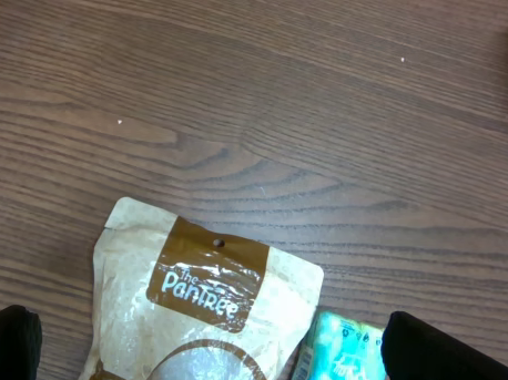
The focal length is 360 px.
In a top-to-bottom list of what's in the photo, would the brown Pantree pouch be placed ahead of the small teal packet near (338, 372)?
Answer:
yes
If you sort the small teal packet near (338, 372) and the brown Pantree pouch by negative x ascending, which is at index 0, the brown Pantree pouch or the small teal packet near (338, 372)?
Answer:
the small teal packet
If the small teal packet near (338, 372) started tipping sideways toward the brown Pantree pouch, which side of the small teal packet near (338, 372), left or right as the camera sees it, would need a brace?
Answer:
left
